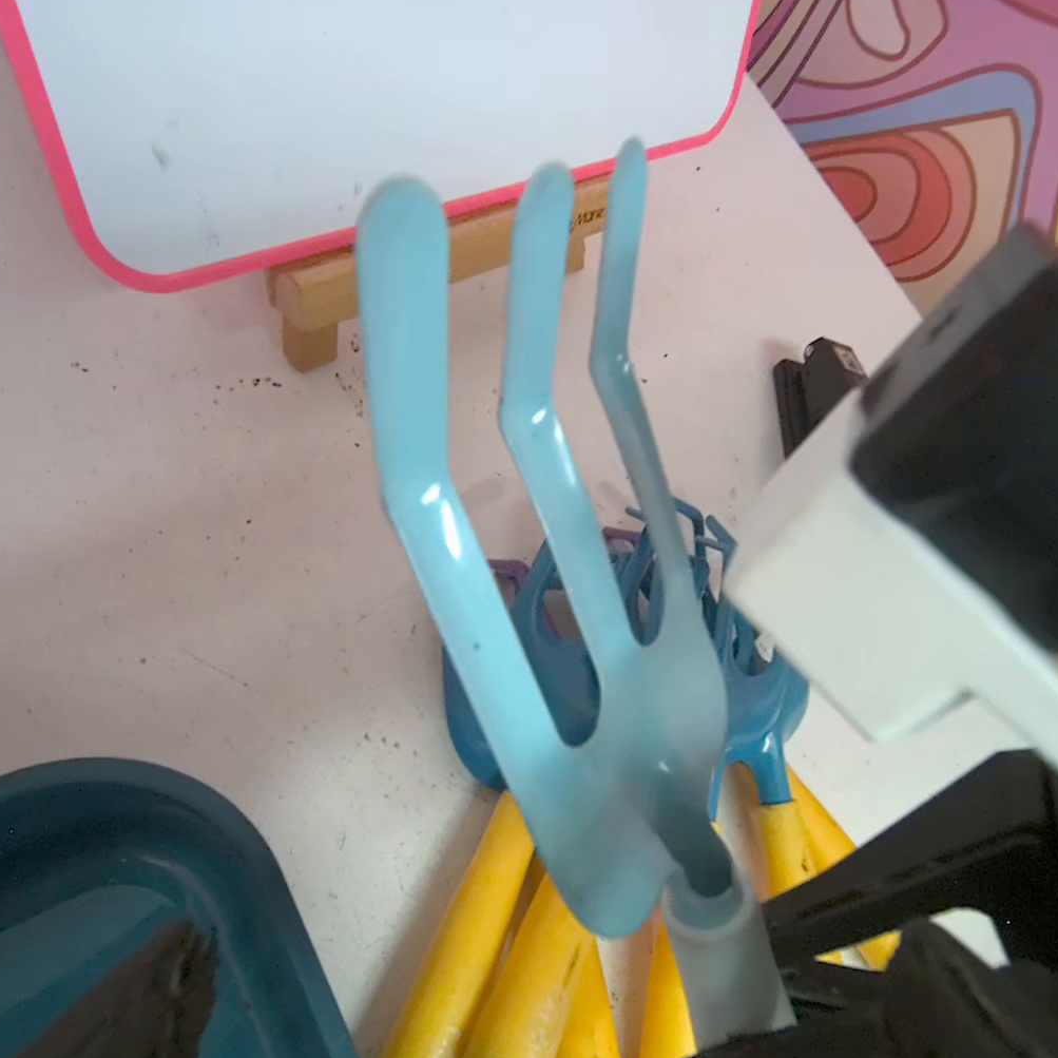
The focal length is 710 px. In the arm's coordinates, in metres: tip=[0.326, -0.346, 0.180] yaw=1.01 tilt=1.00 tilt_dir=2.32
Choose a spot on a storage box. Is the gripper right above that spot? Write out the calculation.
Storage box: pixel (52, 790)
Going straight down, the gripper lands at: (353, 959)
Gap right in the picture: about -0.085 m
Gap up in the picture: about 0.034 m
Picture right, in the arm's axes = (cos(yaw), sin(yaw)) = (cos(1.01), sin(1.01)) = (0.532, 0.847)
Picture up, in the arm's axes = (-sin(yaw), cos(yaw)) = (-0.847, 0.532)
Move = gap right * picture right + gap up * picture up = -0.085 * (0.532, 0.847) + 0.034 * (-0.847, 0.532) = (-0.074, -0.054) m
Goal = tip + move = (0.326, -0.346) + (-0.074, -0.054) = (0.252, -0.400) m
Length of the move = sqrt((-0.074)^2 + (-0.054)^2) = 0.092 m
Lined up (within 0.02 m)? 0.092 >= 0.02, so no
